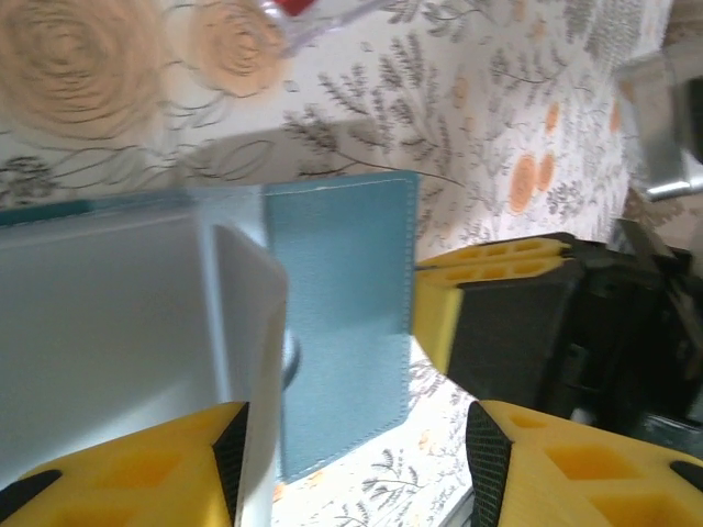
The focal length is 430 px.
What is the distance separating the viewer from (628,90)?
4.48 inches

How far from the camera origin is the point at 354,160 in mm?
161

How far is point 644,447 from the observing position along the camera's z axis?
67 mm

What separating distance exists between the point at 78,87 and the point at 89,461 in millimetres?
76

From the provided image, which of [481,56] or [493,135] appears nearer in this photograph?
[481,56]

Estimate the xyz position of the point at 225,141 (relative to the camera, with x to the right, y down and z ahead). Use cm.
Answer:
(-3.6, -3.5, 12.0)

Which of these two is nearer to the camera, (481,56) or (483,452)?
(483,452)

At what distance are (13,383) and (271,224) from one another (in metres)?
0.07

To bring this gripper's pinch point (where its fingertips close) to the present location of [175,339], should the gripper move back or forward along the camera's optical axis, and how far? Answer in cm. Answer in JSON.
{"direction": "forward", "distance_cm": 1.8}

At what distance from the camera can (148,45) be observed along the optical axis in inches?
3.93

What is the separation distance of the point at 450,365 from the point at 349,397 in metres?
0.04

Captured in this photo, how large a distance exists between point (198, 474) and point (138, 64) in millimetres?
90

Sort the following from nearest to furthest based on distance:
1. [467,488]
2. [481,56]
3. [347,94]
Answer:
[347,94] < [481,56] < [467,488]

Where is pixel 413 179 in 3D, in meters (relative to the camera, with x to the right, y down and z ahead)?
(0.020, -0.029, 0.148)

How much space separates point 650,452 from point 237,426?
0.226 feet

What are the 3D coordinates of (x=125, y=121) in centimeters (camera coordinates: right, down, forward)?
(-5.4, -3.4, 10.0)

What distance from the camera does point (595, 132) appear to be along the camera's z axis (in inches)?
14.95

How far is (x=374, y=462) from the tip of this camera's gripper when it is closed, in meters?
0.15

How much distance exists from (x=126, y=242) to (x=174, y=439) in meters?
0.05

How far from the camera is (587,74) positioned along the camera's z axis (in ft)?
1.07

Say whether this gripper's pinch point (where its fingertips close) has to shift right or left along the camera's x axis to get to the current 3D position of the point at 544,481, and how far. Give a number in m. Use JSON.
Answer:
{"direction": "right", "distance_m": 0.024}

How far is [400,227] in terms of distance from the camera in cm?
14.9

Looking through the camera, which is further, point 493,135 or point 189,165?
point 493,135

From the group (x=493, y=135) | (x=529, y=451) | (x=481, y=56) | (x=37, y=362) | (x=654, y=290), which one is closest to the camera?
(x=529, y=451)

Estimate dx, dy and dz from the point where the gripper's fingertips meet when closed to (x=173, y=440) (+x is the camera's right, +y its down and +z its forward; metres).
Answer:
(-0.033, -0.004, -0.022)

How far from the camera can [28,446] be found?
0.10 m

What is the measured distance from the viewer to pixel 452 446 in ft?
1.00
